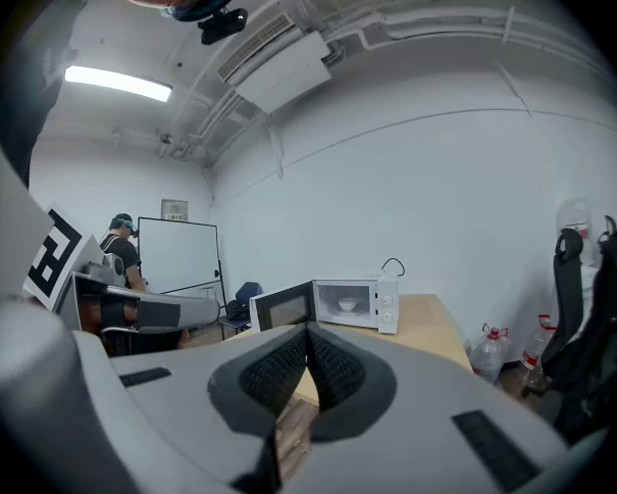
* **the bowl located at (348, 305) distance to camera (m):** 0.75
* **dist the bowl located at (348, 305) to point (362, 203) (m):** 0.79
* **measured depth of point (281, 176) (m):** 1.60
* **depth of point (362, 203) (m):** 1.15
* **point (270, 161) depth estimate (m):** 1.70
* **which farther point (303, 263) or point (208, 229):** point (208, 229)
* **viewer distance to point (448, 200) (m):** 0.81
